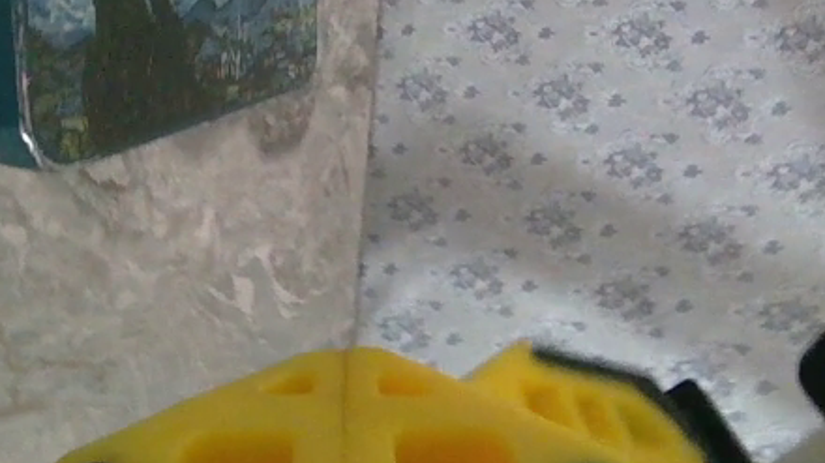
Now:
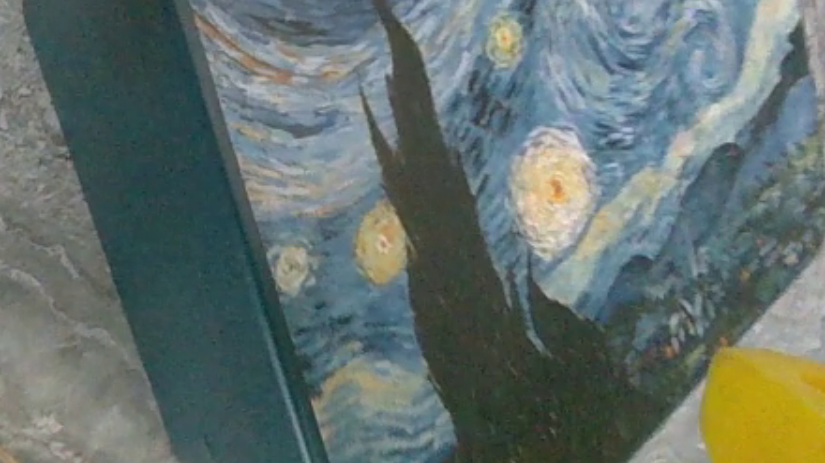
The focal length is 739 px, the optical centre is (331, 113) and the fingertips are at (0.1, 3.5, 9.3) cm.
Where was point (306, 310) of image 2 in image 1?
out of view
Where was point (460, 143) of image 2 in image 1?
out of view
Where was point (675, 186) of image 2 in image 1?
out of view
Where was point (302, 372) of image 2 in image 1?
out of view
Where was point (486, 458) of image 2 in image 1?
[110, 57]
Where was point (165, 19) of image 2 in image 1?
out of view
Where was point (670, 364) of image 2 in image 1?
[218, 83]
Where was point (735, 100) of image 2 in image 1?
out of view
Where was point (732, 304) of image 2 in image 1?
[256, 74]
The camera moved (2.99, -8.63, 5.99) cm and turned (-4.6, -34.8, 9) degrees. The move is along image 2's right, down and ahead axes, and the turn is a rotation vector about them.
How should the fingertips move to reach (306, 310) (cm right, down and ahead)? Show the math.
In image 1: out of view, so can't triangulate
Depth by eye ~ 10.0 cm
Right of the camera = (x - centre x) * depth / focal length = (306 - 331) * 10.0 / 739 = -0.3 cm
Down from the camera = (y - centre y) * depth / focal length = (310 - 113) * 10.0 / 739 = 2.7 cm
From the fingertips = (right, down, depth) - fingertips = (-0.3, 2.7, 10.0) - (0.1, 3.5, 9.3) = (-0.4, -0.8, 0.7) cm
If I closed now, would that point be between the fingertips? maybe
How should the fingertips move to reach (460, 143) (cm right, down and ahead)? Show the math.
In image 1: out of view, so can't triangulate
Depth by eye ~ 11.7 cm
Right of the camera = (x - centre x) * depth / focal length = (460 - 331) * 11.7 / 739 = 2.0 cm
Down from the camera = (y - centre y) * depth / focal length = (143 - 113) * 11.7 / 739 = 0.5 cm
From the fingertips = (right, down, depth) - fingertips = (2.0, 0.5, 11.7) - (0.1, 3.5, 9.3) = (1.9, -3.0, 2.4) cm
If I closed now, would that point be between the fingertips? no
